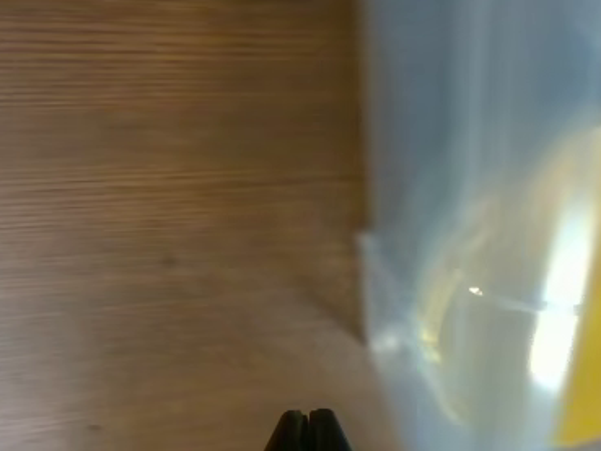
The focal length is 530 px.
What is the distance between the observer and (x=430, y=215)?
0.701 ft

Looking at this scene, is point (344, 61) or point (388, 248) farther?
point (388, 248)

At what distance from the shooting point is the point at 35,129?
17.3cm

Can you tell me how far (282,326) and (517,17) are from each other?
5.83 inches

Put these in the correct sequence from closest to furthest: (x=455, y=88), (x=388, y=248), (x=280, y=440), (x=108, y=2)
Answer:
(x=280, y=440)
(x=108, y=2)
(x=455, y=88)
(x=388, y=248)

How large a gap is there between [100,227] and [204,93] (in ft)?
0.200

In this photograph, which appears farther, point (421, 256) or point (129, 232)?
point (421, 256)

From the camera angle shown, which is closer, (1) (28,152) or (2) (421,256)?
(1) (28,152)

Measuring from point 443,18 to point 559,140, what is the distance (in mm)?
66

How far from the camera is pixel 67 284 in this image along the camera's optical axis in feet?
0.651

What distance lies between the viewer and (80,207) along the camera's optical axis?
0.187 meters

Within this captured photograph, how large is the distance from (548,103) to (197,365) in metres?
0.176

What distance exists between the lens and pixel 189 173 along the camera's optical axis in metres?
0.189

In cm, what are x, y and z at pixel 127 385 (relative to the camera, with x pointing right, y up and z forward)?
(-7.4, -6.8, 22.4)

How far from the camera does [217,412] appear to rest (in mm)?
241

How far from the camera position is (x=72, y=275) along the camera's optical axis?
19.7 cm

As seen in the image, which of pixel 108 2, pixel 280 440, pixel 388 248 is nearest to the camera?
pixel 280 440

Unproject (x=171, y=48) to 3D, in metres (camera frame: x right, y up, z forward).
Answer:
(-0.040, 0.056, 0.170)

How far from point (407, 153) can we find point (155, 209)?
0.313 ft

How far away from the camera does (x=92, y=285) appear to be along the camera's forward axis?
0.201m

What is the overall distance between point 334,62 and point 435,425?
0.194 m

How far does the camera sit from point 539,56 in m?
0.190

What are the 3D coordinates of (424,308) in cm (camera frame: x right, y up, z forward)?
(5.5, -3.7, 23.4)
